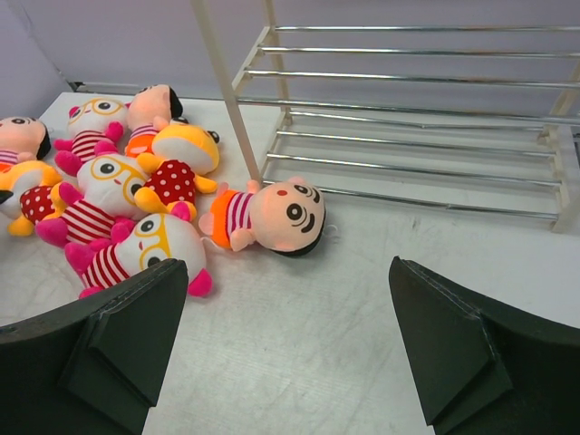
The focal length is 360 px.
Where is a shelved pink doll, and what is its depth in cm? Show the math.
Position in the image: (97, 121)
Edges: (56, 154), (124, 104)
Span in the image = √((124 − 56)² + (154 − 104)²) = 84 px
Real span ≈ 16.4 cm
Distance = focal length × real span / span in the image = 360 × 16.4 / 84 = 70.3 cm
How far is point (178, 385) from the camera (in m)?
0.451
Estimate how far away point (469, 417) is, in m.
0.083
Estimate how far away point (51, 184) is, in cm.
60.4
